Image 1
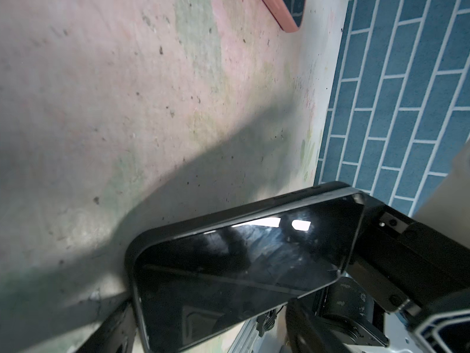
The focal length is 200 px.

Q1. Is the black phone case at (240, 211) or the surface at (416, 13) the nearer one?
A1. The black phone case at (240, 211).

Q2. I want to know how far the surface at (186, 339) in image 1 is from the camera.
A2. Roughly 9.8 centimeters.

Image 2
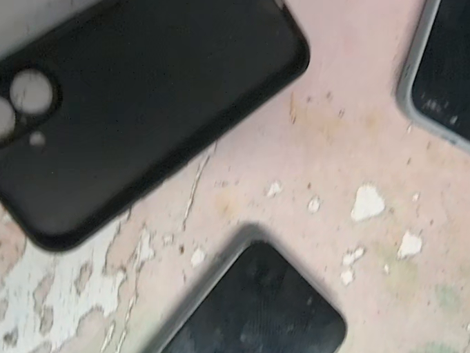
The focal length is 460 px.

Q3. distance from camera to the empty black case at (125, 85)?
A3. Roughly 20.4 centimeters.

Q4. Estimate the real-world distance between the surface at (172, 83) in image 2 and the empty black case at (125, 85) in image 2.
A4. Roughly 2.0 centimeters.

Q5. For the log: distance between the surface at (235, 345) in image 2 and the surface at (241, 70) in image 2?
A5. Roughly 11.9 centimeters.

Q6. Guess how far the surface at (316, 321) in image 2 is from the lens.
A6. Roughly 22.7 centimeters.

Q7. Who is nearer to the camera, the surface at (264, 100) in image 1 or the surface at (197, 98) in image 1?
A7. The surface at (197, 98) in image 1.

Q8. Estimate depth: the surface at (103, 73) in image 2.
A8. Roughly 20.1 centimeters.

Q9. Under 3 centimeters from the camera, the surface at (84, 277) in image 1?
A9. No.

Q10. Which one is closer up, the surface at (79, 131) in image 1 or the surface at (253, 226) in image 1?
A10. The surface at (79, 131) in image 1.

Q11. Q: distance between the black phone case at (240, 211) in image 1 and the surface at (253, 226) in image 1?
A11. Roughly 1.1 centimeters.

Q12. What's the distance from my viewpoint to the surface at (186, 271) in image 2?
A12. Roughly 21.9 centimeters.

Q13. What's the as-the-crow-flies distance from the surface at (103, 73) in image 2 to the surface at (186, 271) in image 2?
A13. Roughly 9.1 centimeters.

